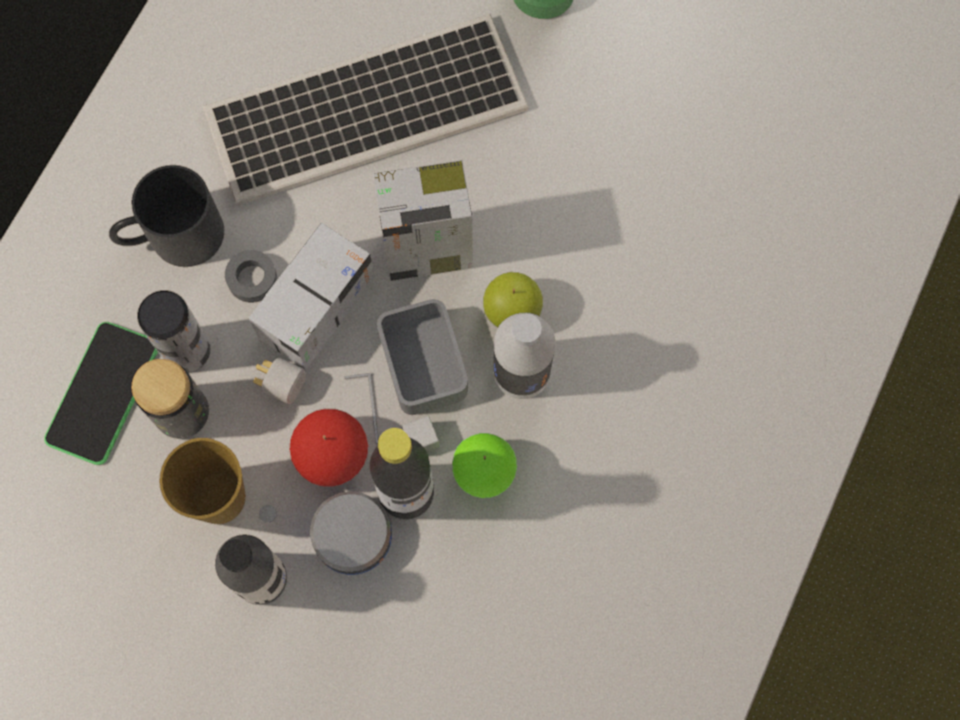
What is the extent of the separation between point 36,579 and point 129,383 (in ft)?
0.76

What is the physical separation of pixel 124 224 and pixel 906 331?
1.40 meters

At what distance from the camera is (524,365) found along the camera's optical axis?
56.83 inches

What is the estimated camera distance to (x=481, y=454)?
147.2 centimetres

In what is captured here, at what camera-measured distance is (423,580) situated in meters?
1.50

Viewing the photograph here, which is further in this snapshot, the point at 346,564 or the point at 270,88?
the point at 270,88

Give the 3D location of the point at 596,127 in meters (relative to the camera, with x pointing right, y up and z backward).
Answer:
(0.137, 0.273, -1.649)

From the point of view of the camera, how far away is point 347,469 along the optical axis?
1472 millimetres

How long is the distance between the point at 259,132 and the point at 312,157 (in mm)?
70

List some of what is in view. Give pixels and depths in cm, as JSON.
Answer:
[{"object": "bottle", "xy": [402, 474], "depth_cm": 135.4}, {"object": "can", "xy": [173, 329], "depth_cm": 143.6}]

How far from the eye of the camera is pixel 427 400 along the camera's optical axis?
4.954 feet

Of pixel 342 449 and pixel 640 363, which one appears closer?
pixel 342 449

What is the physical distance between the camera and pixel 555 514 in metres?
1.52

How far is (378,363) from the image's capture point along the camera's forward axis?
5.138 feet

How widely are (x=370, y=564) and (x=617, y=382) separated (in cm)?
33.9

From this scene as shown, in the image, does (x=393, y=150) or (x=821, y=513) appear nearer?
(x=821, y=513)

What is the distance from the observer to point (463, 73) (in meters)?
1.65

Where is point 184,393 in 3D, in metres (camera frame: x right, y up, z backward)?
(-0.302, -0.034, -1.437)
